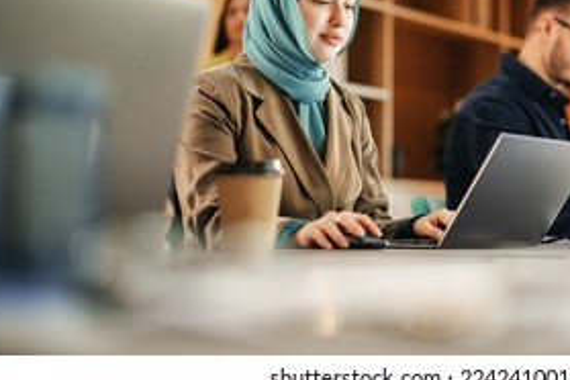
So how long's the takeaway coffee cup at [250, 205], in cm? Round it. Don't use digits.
Twelve centimetres
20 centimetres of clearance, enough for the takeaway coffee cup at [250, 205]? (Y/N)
Y
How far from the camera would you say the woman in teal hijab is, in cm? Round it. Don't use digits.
Three hundred one centimetres
